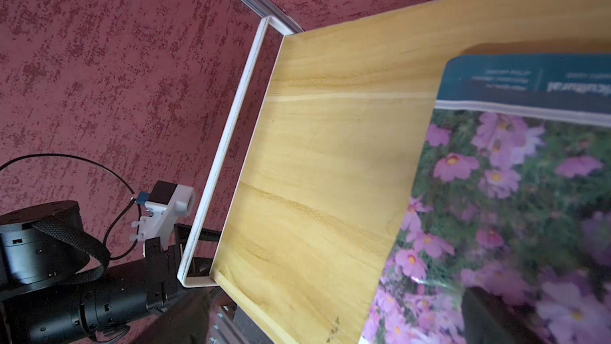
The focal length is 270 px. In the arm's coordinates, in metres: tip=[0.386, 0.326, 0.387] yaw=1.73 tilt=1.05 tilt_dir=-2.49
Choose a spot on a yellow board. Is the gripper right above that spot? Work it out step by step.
Yellow board: at (325, 166)
Spot straight below the gripper: (375, 300)
Offset right in the picture ~ -0.035 m
Offset up in the picture ~ 0.066 m
Picture right, in the arm's axes = (cos(yaw), sin(yaw)) = (cos(1.73), sin(1.73)) = (-0.159, 0.987)
Picture up, in the arm's axes = (-sin(yaw), cos(yaw)) = (-0.987, -0.159)
Move = offset right * picture right + offset up * picture up = -0.035 * (-0.159, 0.987) + 0.066 * (-0.987, -0.159) = (-0.060, -0.045) m
New position = tip + move = (0.386, 0.326) + (-0.060, -0.045) = (0.326, 0.281) m
Distance to move = sqrt((-0.060)**2 + (-0.045)**2) = 0.075 m
Lined up (within 0.02 m)? 0.075 >= 0.02, so no
